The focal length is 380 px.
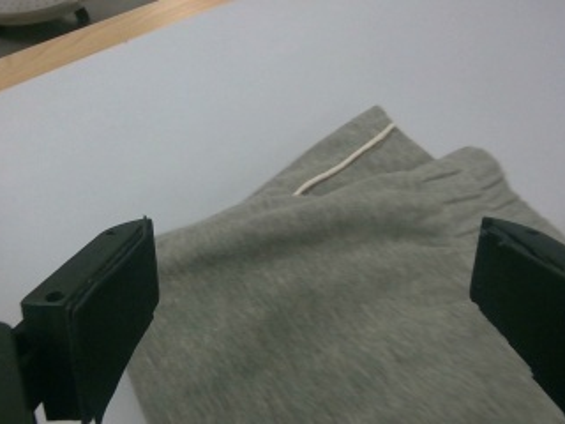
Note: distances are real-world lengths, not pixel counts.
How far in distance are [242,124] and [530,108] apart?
0.191 meters

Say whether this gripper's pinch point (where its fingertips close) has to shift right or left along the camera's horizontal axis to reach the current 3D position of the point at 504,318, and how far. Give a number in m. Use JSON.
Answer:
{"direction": "right", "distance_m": 0.040}

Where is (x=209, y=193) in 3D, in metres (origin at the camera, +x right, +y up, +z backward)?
(-0.043, 0.011, -0.225)

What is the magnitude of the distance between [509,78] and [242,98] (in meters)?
0.191

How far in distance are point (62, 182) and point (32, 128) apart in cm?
6.6

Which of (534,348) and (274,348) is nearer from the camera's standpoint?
(534,348)

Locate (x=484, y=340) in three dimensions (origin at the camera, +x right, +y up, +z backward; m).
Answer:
(0.086, -0.054, -0.162)

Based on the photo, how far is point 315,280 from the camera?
0.581 feet

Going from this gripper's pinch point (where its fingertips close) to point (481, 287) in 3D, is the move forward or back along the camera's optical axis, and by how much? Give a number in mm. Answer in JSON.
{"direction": "back", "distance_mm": 21}

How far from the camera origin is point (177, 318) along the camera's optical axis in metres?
0.172

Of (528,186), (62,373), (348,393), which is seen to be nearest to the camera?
(62,373)

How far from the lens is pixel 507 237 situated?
8.5cm

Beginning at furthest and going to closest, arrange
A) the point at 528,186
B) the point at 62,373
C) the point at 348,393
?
the point at 528,186, the point at 348,393, the point at 62,373

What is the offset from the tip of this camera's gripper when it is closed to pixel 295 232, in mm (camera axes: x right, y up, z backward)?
(-3, -2, -69)

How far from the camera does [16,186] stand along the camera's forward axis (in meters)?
0.237

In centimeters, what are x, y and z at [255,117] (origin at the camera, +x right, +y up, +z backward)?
(-1.9, 6.5, -26.2)

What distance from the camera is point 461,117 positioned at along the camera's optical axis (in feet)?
0.826

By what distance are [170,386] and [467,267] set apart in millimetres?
143

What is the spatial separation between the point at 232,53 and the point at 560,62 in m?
0.247

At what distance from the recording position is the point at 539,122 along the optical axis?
0.245m

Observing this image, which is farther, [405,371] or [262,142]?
[262,142]

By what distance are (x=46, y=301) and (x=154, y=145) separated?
0.202 m

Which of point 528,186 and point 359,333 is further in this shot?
point 528,186

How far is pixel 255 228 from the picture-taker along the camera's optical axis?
0.181m

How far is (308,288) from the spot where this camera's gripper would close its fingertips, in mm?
68

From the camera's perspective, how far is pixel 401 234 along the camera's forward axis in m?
0.188

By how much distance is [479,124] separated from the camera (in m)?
0.246
